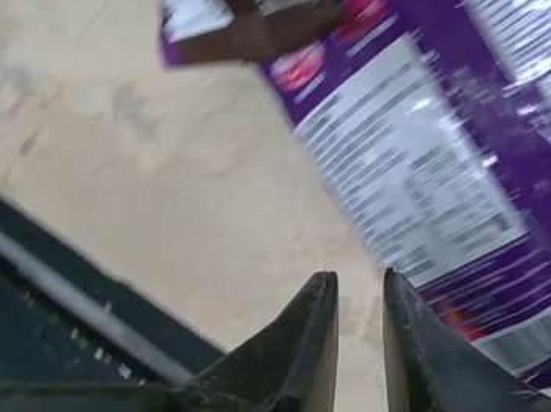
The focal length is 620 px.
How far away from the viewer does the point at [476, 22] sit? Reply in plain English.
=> Its depth is about 0.143 meters.
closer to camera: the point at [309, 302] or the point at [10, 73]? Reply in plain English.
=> Closer: the point at [309, 302]
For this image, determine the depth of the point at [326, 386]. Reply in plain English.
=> I'd say 0.105 meters.
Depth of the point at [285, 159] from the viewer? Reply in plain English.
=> Looks like 0.214 meters.
